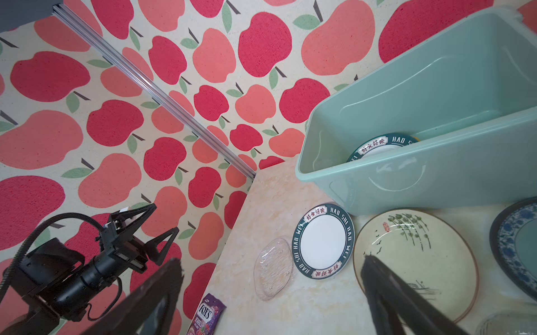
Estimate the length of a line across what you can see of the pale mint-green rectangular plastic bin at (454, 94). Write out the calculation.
Actual size: about 29.1 cm
Edge pixels: (411, 49), (424, 207)
Size in pixels = sqrt((424 - 411)^2 + (207 - 49)^2) = 159 px
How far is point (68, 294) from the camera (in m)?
0.327
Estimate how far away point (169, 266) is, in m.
0.089
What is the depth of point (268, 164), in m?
0.955
